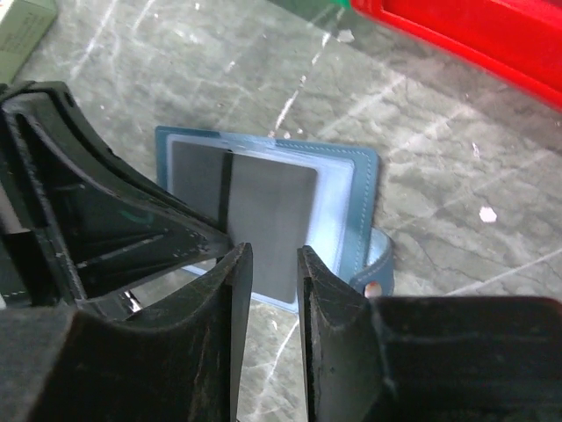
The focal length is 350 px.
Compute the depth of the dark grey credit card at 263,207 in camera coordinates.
215 millimetres.
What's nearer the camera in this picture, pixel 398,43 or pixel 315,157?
Pixel 398,43.
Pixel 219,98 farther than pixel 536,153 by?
76 millimetres.
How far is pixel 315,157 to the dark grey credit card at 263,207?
46 millimetres.
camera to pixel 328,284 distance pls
96 millimetres.
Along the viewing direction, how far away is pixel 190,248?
194 millimetres.
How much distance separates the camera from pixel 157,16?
237 millimetres.
